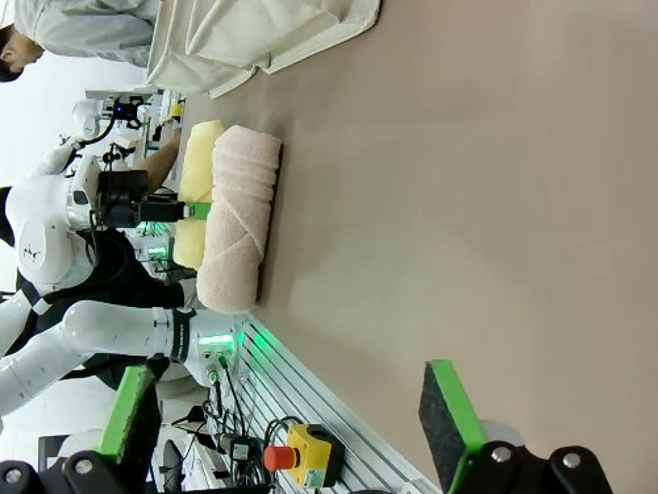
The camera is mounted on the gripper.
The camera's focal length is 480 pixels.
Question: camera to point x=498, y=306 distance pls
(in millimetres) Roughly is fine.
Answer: around 259 mm

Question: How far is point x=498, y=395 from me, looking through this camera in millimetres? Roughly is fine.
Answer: around 251 mm

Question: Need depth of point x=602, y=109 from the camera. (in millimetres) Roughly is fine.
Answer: around 203 mm

